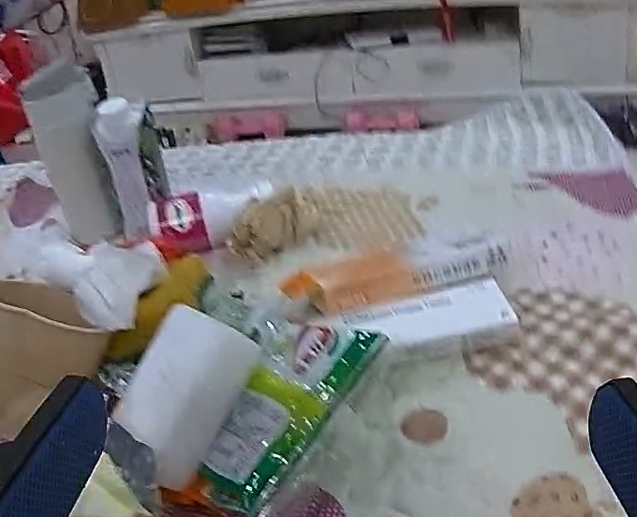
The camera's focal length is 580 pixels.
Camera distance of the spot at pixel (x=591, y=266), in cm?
That's 40.1 cm.
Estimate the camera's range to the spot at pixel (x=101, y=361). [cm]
32.6 cm, roughly.
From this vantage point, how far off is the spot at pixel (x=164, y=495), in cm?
27.9 cm, roughly.
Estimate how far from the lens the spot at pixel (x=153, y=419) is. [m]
0.272 m.
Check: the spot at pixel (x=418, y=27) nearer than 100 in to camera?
Yep.
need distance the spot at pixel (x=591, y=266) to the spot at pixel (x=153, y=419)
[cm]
Around 32.2 cm.
